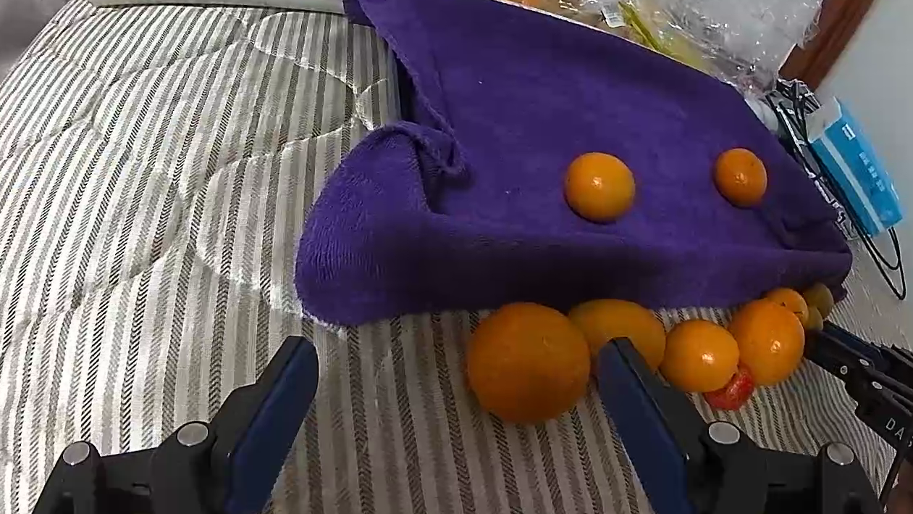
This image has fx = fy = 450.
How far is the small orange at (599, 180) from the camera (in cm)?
21.2
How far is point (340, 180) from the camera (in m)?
0.147
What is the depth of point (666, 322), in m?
0.196
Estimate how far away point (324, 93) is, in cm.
22.6
